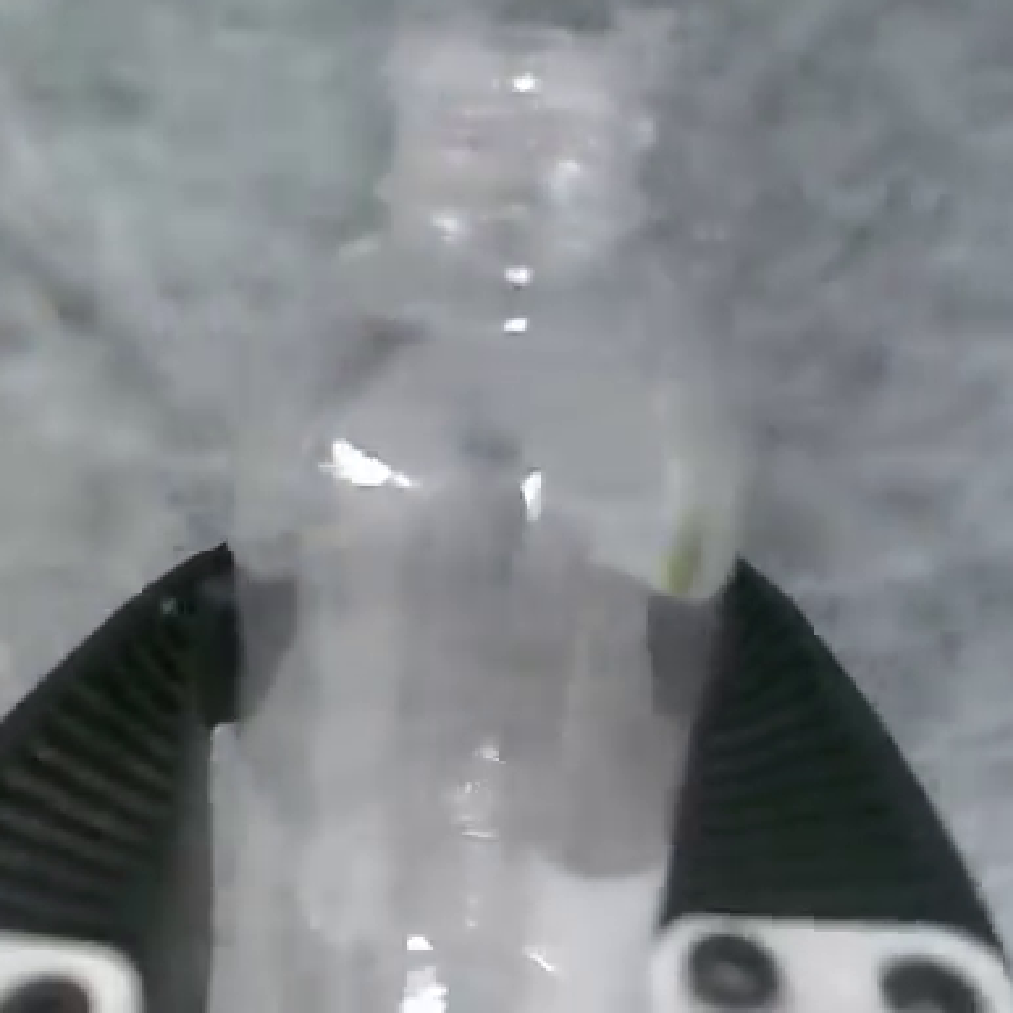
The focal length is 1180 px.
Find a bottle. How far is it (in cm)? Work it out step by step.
Location: (492, 463)
Edge pixels: (238, 514), (734, 532)
Apparent span = √((734 - 238)² + (532 - 514)²) = 496 px
Actual span ≈ 5.1 cm
Distance from the camera = focal length × actual span / apparent span = 1180 × 5.1 / 496 = 12.1 cm
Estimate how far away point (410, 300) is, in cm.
11.0
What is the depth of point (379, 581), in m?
0.121
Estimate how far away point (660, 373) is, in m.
0.114
